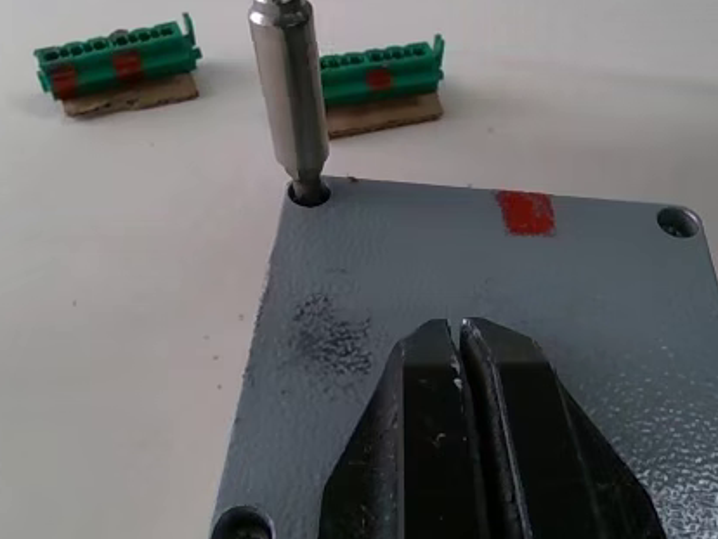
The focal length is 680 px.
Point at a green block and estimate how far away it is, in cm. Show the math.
Position in the image: (368, 75)
Edges: (380, 48), (388, 98)
Span in the image = √((388 − 380)² + (98 − 48)²) = 51 px
True span ≈ 1.6 cm
Depth = focal length × true span / span in the image = 680 × 1.6 / 51 = 21.3 cm
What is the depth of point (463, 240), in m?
0.120
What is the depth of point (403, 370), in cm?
8.8
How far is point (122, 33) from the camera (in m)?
0.214
